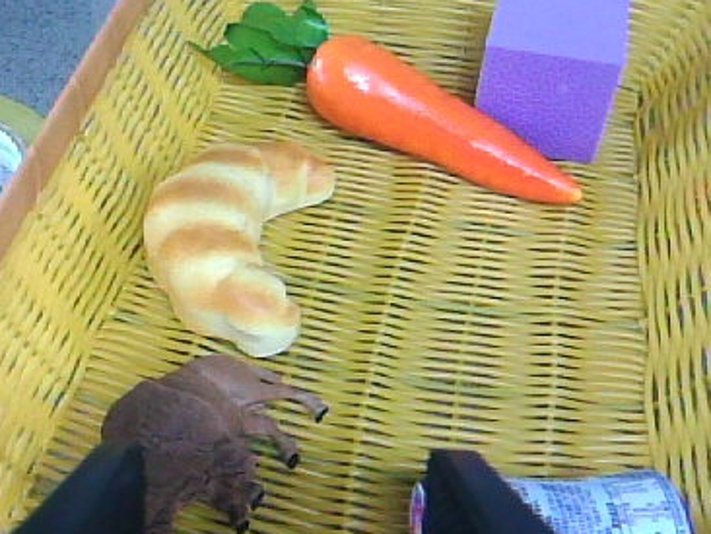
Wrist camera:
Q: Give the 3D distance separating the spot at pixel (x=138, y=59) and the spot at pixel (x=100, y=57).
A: Roughly 2.7 centimeters.
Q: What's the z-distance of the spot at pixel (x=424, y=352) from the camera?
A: That's 38.2 centimeters.
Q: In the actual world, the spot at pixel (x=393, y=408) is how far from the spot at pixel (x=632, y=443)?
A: Looks like 8.9 centimeters.
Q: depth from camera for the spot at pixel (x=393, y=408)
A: Estimated at 36.3 centimeters.
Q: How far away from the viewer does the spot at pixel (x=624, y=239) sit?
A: Close to 43.5 centimeters.
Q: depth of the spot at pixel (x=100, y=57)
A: Somewhere near 38.6 centimeters.
